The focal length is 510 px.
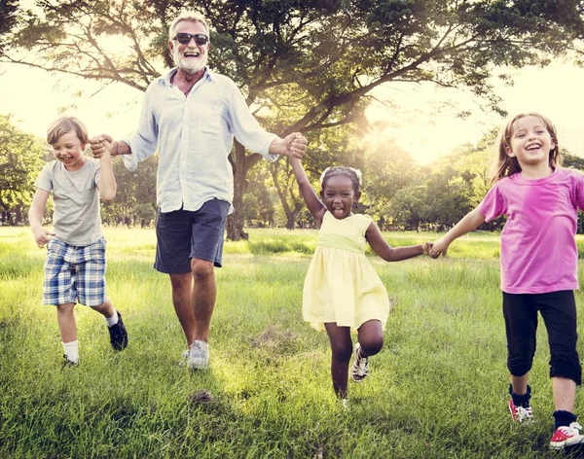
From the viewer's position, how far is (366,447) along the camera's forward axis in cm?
271

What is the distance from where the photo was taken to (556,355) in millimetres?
3018

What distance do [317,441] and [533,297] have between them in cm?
161

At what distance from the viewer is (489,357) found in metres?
4.46

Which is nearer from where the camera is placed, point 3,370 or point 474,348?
point 3,370

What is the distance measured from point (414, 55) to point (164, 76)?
13.7m

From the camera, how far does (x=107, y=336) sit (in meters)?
4.70

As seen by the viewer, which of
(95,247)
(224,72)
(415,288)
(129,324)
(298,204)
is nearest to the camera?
(95,247)

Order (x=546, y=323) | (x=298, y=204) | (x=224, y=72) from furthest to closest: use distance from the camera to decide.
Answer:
(x=298, y=204)
(x=224, y=72)
(x=546, y=323)

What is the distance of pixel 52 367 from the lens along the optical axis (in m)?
3.68

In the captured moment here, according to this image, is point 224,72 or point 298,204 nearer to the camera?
point 224,72

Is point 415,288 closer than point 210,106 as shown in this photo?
No

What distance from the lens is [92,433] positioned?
9.09 feet

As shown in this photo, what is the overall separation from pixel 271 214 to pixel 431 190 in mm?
24864

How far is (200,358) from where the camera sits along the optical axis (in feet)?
12.6

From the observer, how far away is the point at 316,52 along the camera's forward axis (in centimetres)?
1582

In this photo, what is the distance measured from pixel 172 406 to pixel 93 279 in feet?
5.07

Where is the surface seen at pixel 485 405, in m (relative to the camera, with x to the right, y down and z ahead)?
(1.29, 1.18, 3.39)

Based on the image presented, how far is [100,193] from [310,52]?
1317cm

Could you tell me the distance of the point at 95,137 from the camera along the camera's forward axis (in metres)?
3.94

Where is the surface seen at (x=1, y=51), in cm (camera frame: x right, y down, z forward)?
(-887, -545, 1548)

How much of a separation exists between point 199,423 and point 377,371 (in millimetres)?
1559

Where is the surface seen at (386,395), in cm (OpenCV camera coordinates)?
(64, 112, 342)
